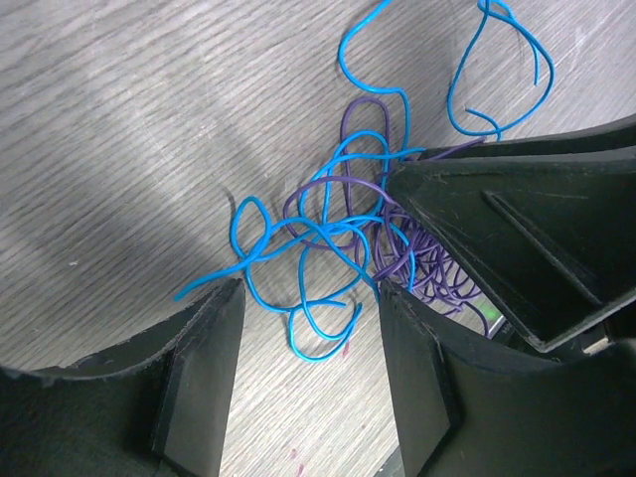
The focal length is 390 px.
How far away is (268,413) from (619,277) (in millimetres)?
150

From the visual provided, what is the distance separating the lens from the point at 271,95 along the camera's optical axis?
14.0 cm

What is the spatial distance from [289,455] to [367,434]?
59 mm

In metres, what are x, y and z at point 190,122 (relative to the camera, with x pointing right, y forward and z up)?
(-0.042, 0.126, 0.038)

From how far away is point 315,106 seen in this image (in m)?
0.153

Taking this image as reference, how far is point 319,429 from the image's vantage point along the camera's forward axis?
0.688 ft

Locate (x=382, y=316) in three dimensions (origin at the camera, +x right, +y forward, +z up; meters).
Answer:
(0.023, 0.141, -0.027)

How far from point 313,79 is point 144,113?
64mm

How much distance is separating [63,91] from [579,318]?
0.164 meters

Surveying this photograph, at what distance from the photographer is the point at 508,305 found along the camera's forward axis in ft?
0.437

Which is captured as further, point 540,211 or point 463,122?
point 463,122

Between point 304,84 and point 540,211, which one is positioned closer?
point 540,211

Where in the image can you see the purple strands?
(422, 267)

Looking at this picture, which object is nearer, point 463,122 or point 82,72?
point 82,72

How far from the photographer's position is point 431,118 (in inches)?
7.70

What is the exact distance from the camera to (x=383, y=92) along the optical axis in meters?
0.169

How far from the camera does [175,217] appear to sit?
132 millimetres

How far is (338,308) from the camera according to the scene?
19.2 centimetres
